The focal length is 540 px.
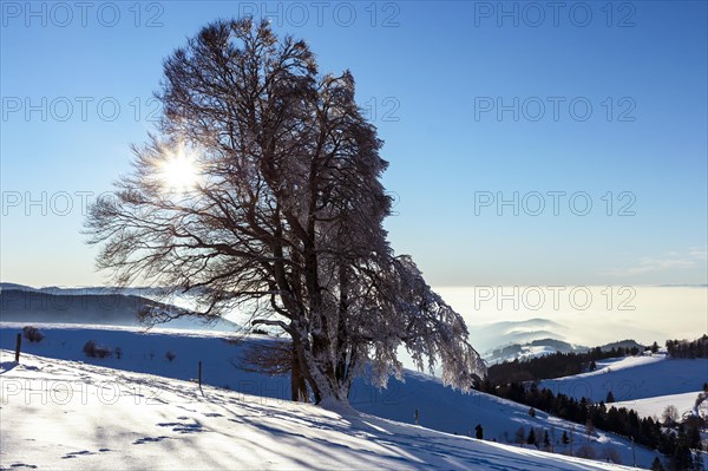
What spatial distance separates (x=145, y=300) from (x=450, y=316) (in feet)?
32.6

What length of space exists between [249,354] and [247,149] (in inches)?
466

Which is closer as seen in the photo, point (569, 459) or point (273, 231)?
point (569, 459)

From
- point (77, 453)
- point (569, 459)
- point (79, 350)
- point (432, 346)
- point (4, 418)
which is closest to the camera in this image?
point (77, 453)

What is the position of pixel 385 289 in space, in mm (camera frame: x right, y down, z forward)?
(1000, 1736, 17297)

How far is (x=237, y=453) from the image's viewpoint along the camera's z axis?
568 cm

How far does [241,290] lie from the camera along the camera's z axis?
1784 centimetres

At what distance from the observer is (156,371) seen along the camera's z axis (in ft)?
214

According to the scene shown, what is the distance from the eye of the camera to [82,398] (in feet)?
28.3

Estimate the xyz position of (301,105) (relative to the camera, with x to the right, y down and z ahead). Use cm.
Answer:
(-166, -410, 1708)

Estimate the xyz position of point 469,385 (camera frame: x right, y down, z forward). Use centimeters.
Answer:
(371, 484, 1745)

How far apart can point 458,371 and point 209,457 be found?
12.7 meters

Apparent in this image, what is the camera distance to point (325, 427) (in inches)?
364

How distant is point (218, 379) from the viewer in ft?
233

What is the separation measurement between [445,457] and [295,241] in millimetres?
11507

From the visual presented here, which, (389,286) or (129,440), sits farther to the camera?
(389,286)

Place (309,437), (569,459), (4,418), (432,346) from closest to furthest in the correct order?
(4,418)
(309,437)
(569,459)
(432,346)

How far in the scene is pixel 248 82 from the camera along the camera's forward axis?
674 inches

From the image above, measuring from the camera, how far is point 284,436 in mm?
7324

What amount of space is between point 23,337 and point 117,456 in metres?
63.5

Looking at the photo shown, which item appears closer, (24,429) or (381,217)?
(24,429)

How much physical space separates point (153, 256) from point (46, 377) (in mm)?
5887

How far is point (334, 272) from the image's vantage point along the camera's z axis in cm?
1775
